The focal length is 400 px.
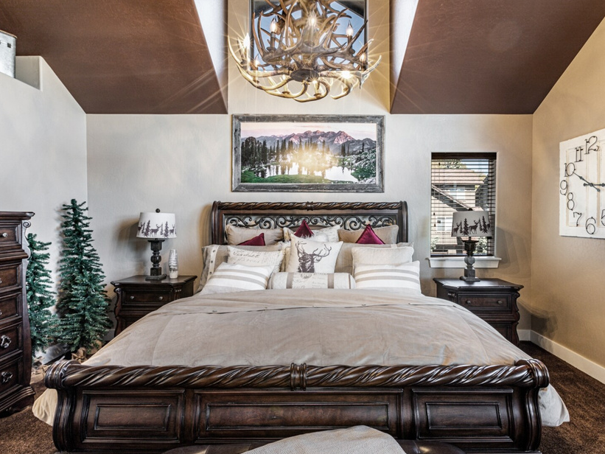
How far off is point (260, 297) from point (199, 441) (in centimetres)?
96

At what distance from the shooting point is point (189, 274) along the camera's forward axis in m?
4.33

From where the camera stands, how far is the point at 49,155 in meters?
3.81

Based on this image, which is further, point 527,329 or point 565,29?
point 527,329

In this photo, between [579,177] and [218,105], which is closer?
[579,177]

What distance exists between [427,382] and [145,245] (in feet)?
11.3

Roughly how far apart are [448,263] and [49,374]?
3553 millimetres

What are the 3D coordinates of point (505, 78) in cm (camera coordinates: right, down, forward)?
(189, -138, 371)

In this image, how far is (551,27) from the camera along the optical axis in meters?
3.20

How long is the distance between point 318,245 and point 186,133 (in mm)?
1960

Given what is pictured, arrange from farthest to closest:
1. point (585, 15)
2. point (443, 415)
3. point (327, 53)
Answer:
point (585, 15) > point (327, 53) > point (443, 415)

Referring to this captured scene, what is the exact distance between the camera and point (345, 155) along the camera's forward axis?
423 cm

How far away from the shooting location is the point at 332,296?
101 inches

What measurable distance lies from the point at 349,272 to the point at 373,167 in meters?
1.32

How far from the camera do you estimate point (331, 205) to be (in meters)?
4.11

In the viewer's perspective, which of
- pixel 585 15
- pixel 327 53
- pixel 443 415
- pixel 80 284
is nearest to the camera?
pixel 443 415

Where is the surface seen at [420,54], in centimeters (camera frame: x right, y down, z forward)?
(104, -151, 353)

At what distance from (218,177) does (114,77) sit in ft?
4.30

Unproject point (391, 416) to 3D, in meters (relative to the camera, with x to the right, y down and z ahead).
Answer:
(0.39, 0.83, 1.75)

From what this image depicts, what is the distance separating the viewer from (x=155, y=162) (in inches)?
170

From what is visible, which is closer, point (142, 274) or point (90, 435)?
point (90, 435)

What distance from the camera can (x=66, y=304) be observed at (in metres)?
3.88

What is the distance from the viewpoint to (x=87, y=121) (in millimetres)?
4354
